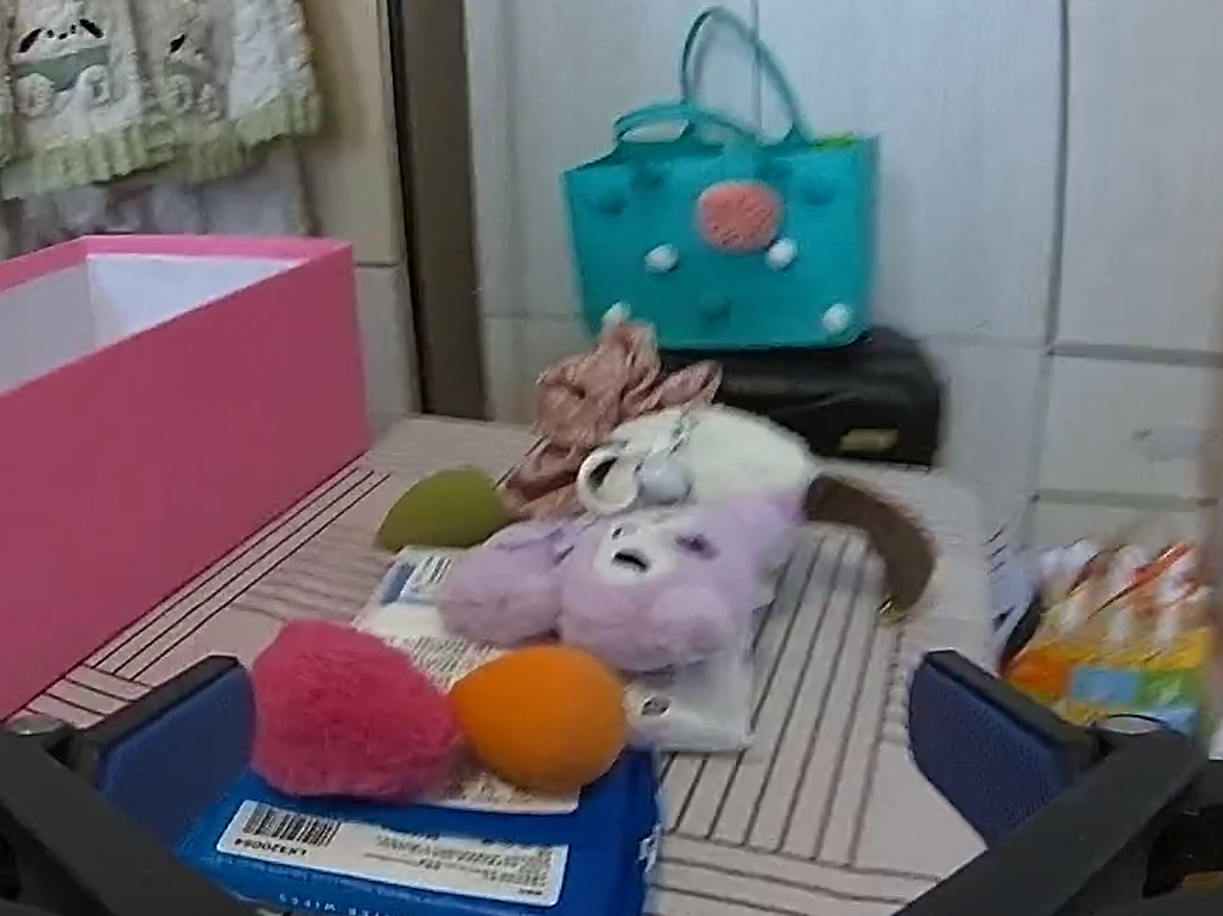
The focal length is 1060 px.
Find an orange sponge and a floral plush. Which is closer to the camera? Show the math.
Orange sponge: pixel (538, 715), depth ≈ 27.3 cm
Floral plush: pixel (648, 587), depth ≈ 30.7 cm
Compare the depths: 27.3 < 30.7
Closer: orange sponge
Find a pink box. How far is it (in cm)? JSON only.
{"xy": [85, 422], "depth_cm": 35.4}
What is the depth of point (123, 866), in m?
0.064
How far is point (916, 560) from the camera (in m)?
0.372
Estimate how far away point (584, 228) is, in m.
1.061
